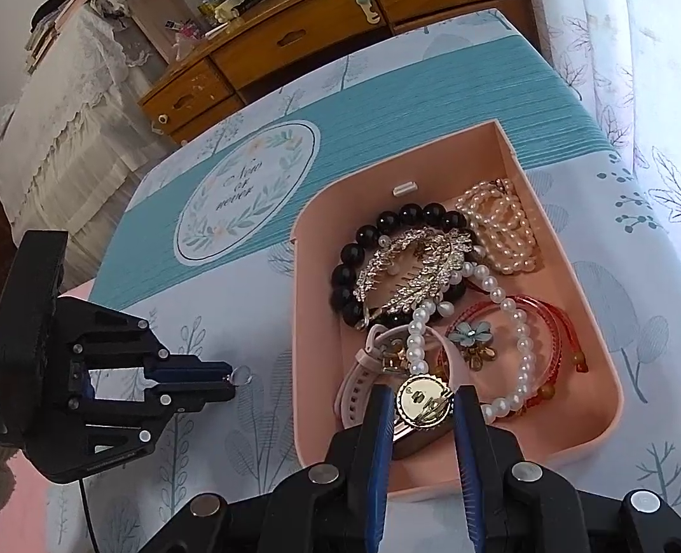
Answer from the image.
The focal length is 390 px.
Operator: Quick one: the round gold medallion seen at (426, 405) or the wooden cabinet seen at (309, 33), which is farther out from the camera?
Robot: The wooden cabinet.
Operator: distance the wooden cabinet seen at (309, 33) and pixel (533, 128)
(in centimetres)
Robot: 87.0 centimetres.
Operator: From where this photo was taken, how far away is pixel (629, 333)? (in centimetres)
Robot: 14.4 centimetres.
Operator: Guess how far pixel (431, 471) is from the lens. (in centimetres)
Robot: 16.1 centimetres.
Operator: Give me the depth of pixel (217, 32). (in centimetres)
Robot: 113.1 centimetres.
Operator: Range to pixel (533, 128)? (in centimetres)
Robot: 24.9 centimetres.
